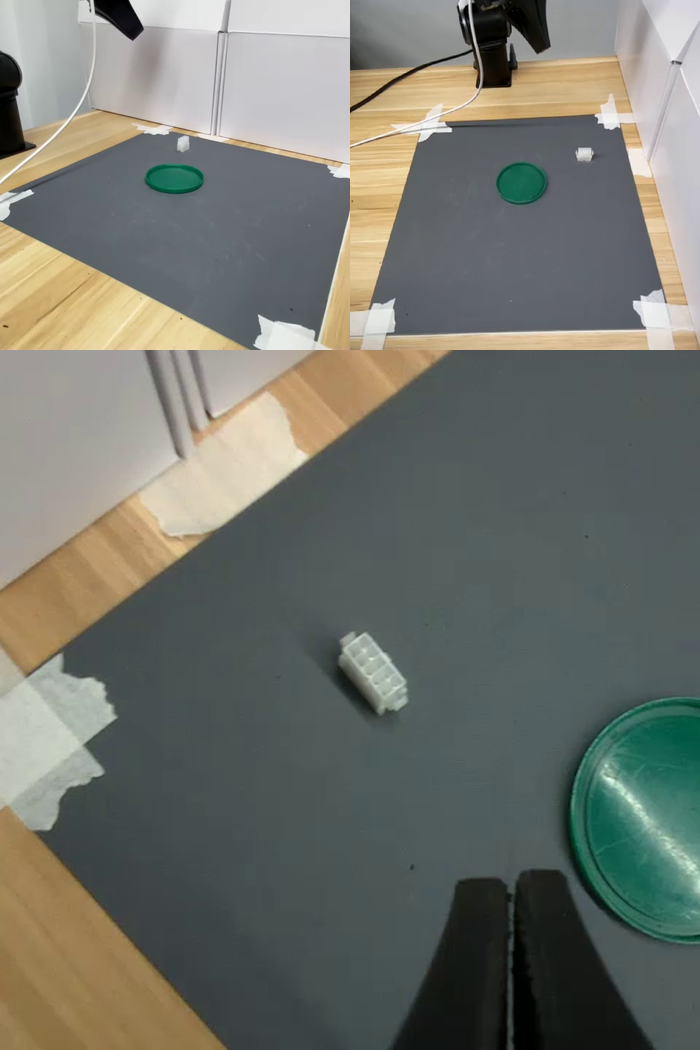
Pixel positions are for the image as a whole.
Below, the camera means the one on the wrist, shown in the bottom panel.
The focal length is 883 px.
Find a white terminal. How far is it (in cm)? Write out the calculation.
Pixel: (376, 672)
Opposite edges: (345, 637), (401, 707)
Apparent size = √((401 - 345)² + (707 - 637)²) = 90 px
Physical size ≈ 3.2 cm
Depth = focal length · physical size / apparent size = 883 · 3.2 / 90 = 31.4 cm
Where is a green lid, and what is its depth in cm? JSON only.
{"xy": [686, 815], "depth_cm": 31.9}
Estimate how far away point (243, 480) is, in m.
0.327
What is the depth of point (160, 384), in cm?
29.0
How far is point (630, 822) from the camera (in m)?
0.316
